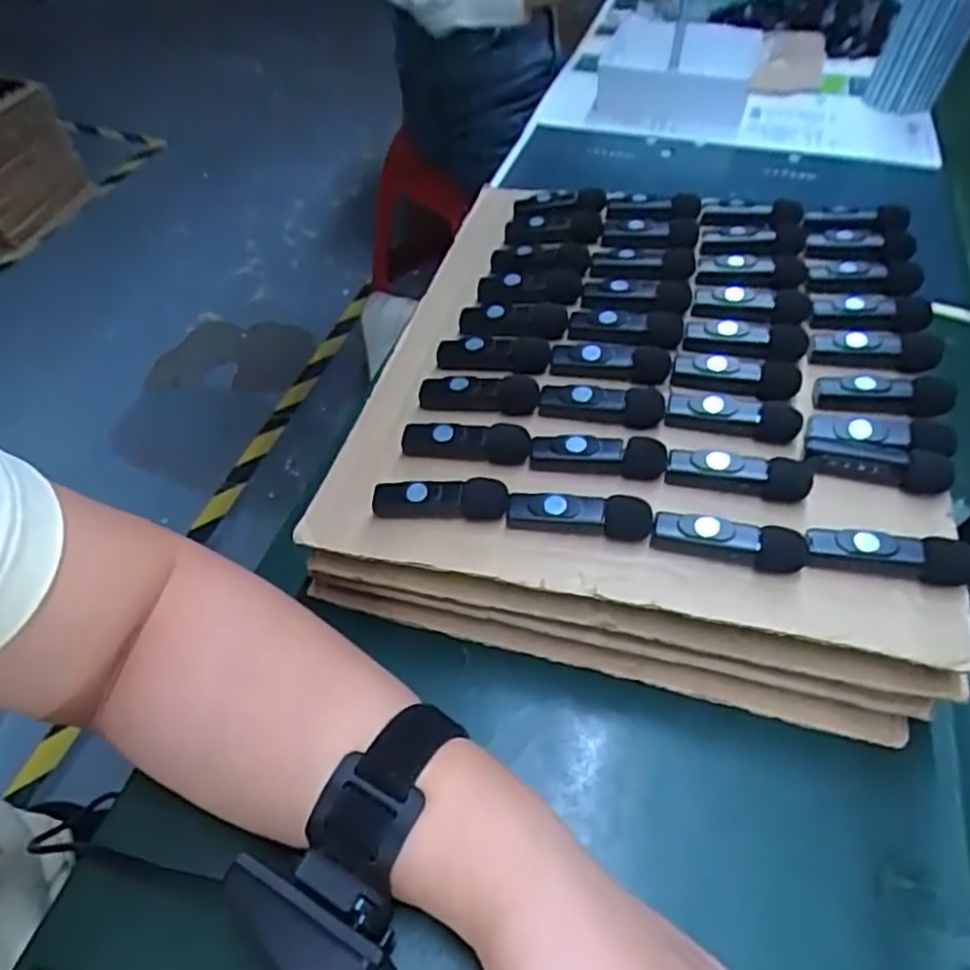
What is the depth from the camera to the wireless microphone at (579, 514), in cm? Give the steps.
Edge pixels: (507, 505), (652, 523)
Actual span across the line of sight: about 6.7 cm
Span in the image = sqrt((652 - 507)^2 + (523 - 505)^2) = 146 px
Focal length: about 710 px
Distance = focal length * actual span / span in the image = 710 * 6.7 / 146 = 32.6 cm
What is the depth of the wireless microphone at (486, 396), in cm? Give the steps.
Edge pixels: (418, 396), (539, 396)
Actual span across the line of sight: about 6.5 cm
Span in the image = 539 - 418 = 121 px
Distance = focal length * actual span / span in the image = 710 * 6.5 / 121 = 38.1 cm
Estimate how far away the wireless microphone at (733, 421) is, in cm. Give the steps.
Edge pixels: (666, 408), (802, 425)
Actual span across the line of sight: about 6.8 cm
Span in the image = sqrt((802 - 666)^2 + (425 - 408)^2) = 137 px
Distance = focal length * actual span / span in the image = 710 * 6.8 / 137 = 35.2 cm
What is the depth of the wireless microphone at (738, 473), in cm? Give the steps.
Edge pixels: (666, 465), (812, 484)
Actual span across the line of sight: about 6.9 cm
Span in the image = sqrt((812 - 666)^2 + (484 - 465)^2) = 147 px
Distance = focal length * actual span / span in the image = 710 * 6.9 / 147 = 33.3 cm
